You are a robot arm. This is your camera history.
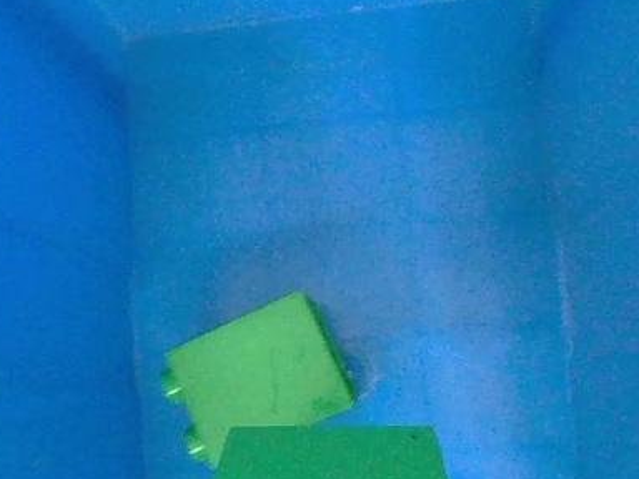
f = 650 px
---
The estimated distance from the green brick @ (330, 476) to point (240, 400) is 8.4 centimeters.
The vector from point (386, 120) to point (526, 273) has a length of 6.2 centimeters.
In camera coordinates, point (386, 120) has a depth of 20.0 centimeters.
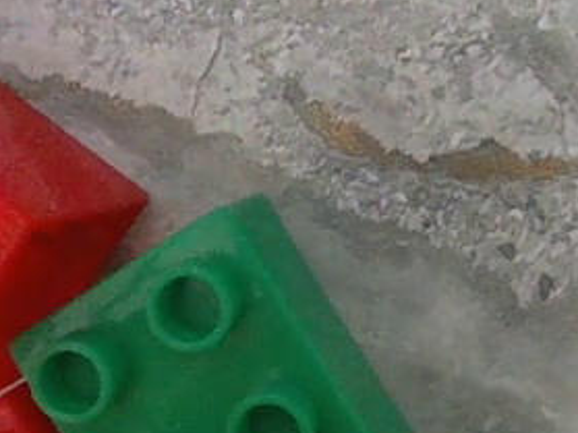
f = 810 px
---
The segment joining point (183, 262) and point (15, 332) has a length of 2.2 centimeters.
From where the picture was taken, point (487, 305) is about 10.4 centimeters away.
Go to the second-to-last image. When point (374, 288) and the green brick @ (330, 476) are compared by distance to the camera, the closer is the green brick @ (330, 476).
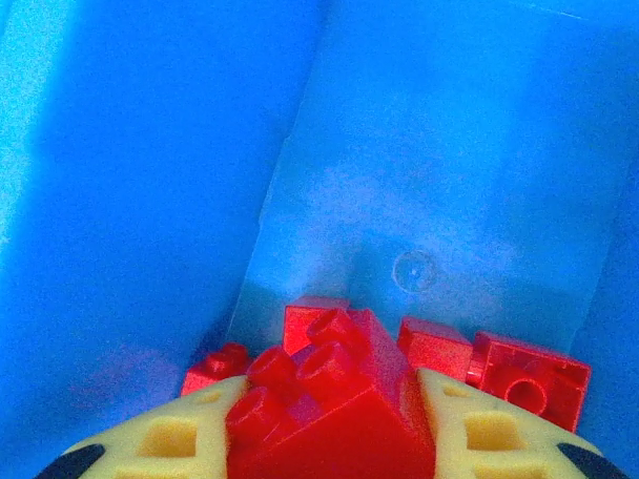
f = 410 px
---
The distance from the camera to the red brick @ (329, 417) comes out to 6.9 centimeters.
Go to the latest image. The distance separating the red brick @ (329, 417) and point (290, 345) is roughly 6.3 centimeters.
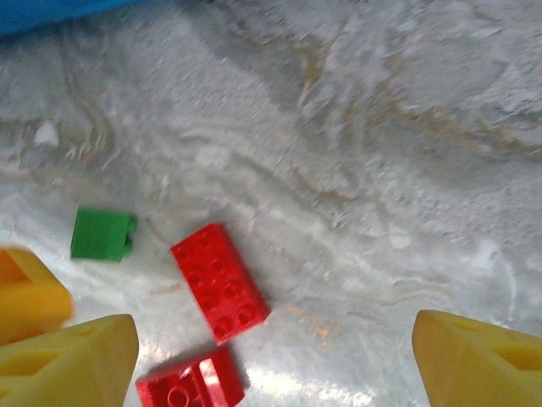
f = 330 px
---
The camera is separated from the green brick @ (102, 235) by 20.3 centimeters.
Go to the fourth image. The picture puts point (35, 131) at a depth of 24.6 centimeters.
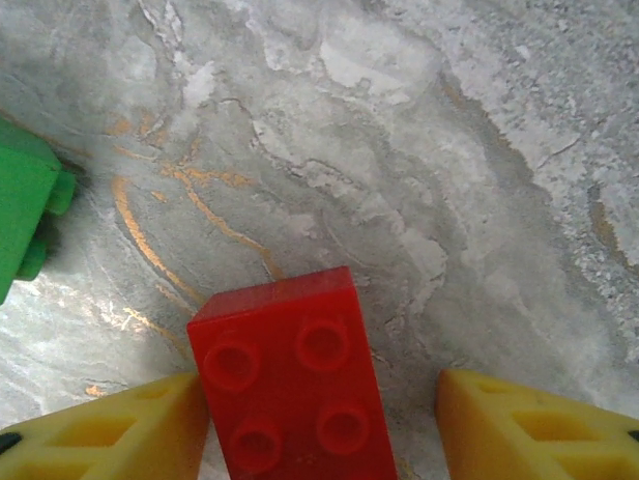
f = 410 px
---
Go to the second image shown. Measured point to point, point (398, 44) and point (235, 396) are 4.8 centimeters apart.
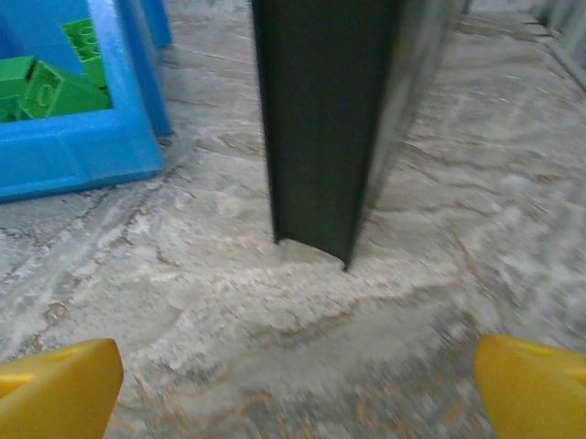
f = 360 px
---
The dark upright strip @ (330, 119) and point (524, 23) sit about 40.7 centimeters from each other.
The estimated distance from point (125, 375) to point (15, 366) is 8.5 centimeters.
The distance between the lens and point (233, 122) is 26.2 centimeters.
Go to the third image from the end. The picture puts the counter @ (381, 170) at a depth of 19.4 centimeters.
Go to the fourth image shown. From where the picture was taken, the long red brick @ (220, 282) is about 18.9 centimeters away.
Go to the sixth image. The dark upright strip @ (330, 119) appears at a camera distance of 12.3 centimeters.
